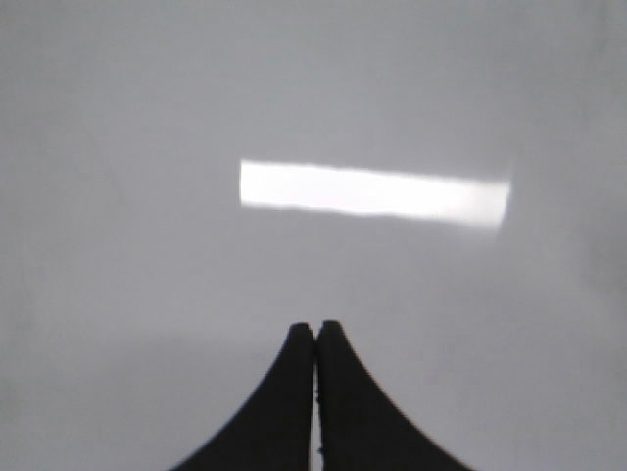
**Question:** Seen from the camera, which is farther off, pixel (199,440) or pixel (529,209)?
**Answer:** Pixel (529,209)

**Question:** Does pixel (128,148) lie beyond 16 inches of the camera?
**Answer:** No

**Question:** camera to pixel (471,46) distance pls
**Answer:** 10.0 inches

